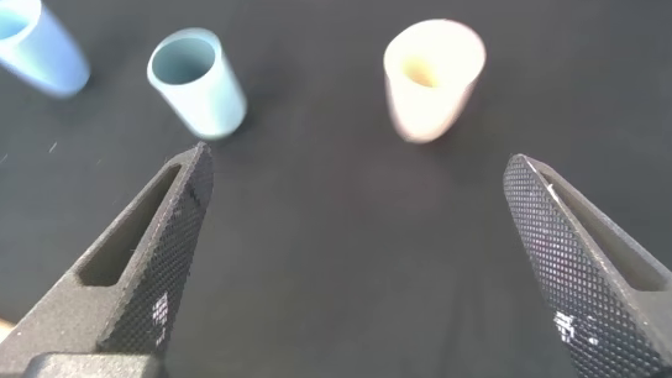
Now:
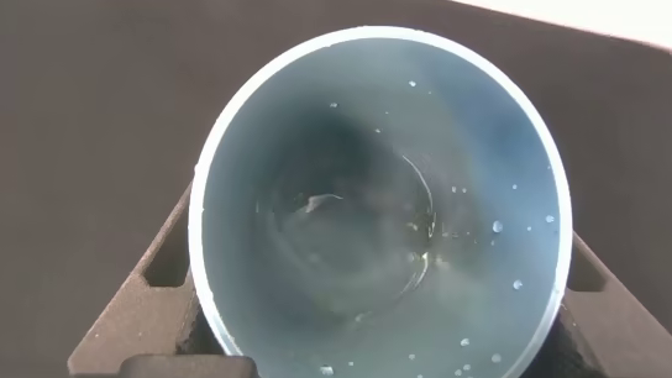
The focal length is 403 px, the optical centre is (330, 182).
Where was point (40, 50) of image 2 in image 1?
[210, 2]
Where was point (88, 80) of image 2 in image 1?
[237, 15]
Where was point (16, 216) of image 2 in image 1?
hidden
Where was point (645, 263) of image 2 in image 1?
[665, 107]
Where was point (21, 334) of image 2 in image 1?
[190, 148]
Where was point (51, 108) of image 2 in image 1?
[215, 30]
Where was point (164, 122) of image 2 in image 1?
[283, 33]
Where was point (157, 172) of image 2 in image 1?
[277, 60]
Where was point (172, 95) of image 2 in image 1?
[288, 19]
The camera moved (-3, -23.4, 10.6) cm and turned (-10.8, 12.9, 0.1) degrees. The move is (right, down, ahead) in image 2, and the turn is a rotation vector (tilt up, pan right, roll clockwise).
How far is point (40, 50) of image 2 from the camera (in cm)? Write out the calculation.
Same point in image 1: (210, 2)
Lens distortion: small
Corrected for the turn = (210, 2) rotated by (10.8, -12.9, -0.1) degrees = (79, -126)
Disparity in y = -126 - 50 = -176 px
Pixels from centre = -126 - 182 = -308 px
Depth = (focal length * move down - pixels from centre * move ahead) / disparity = (403 * (-23.4) - (-308) * 10.6) / (-176) = (-9430.2 - (-3264.8)) / (-176) = -6165.4 / (-176) = 35.0 cm
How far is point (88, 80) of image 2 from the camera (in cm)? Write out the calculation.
Same point in image 1: (237, 15)
Lens distortion: small
Corrected for the turn = (237, 15) rotated by (10.8, -12.9, -0.1) degrees = (117, -104)
Disparity in y = -104 - 80 = -184 px
Pixels from centre = -104 - 182 = -286 px
Depth = (focal length * move down - pixels from centre * move ahead) / disparity = (403 * (-23.4) - (-286) * 10.6) / (-184) = (-9430.2 - (-3031.6)) / (-184) = -6398.6 / (-184) = 34.8 cm
